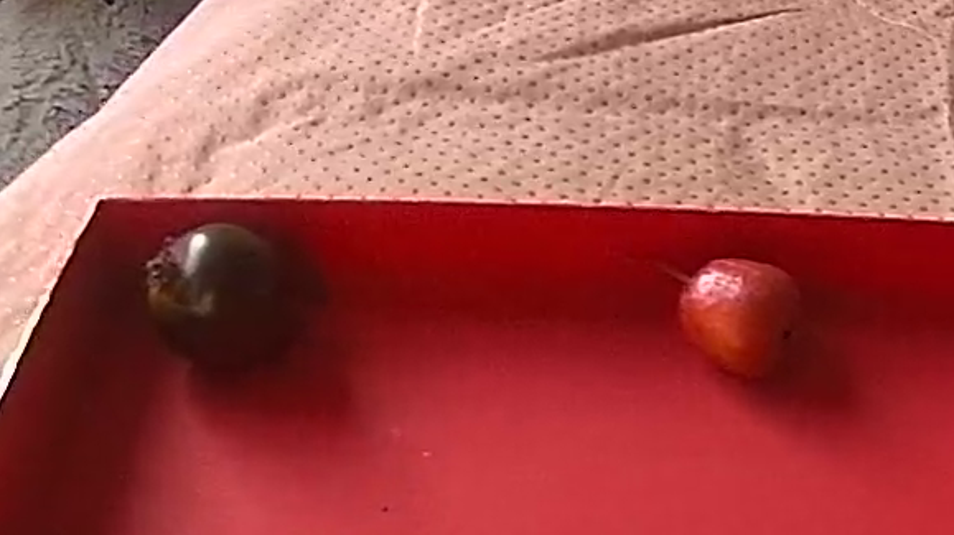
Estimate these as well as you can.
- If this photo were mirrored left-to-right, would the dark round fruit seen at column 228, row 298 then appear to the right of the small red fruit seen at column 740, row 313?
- yes
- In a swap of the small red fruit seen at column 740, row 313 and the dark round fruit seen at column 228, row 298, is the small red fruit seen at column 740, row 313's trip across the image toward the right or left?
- left
